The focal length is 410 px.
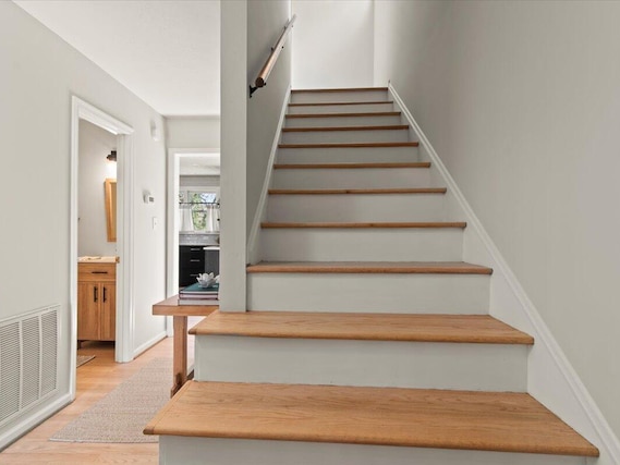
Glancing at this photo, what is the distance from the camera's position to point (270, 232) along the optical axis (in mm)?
1975

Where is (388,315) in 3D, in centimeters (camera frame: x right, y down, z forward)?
(30, 32, 161)

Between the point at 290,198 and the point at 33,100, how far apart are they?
1.67m

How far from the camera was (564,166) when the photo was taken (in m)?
1.17

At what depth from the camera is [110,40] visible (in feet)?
8.83

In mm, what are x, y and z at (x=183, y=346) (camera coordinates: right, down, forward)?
(-724, 656, 2347)

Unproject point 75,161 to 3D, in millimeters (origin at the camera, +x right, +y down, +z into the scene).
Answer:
(-1627, -491, 2832)

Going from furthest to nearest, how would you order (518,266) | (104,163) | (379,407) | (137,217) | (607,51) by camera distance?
(104,163), (137,217), (518,266), (379,407), (607,51)

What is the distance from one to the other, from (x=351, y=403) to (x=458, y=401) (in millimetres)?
325

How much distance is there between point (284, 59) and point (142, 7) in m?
1.27

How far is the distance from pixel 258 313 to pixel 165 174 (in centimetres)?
344

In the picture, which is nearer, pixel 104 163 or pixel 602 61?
pixel 602 61

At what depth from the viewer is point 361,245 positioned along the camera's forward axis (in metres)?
1.96

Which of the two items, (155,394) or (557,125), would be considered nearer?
(557,125)

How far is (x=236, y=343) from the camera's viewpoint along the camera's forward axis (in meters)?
1.38

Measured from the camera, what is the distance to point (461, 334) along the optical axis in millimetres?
1327

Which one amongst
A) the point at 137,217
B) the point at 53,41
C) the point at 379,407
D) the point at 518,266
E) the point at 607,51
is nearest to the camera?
the point at 607,51

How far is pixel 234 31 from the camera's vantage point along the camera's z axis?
165cm

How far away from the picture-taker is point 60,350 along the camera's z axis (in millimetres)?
2694

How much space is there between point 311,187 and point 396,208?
54 cm

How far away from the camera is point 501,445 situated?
1012 mm

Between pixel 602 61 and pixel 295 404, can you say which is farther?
pixel 295 404

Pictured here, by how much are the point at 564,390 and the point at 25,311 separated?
264cm
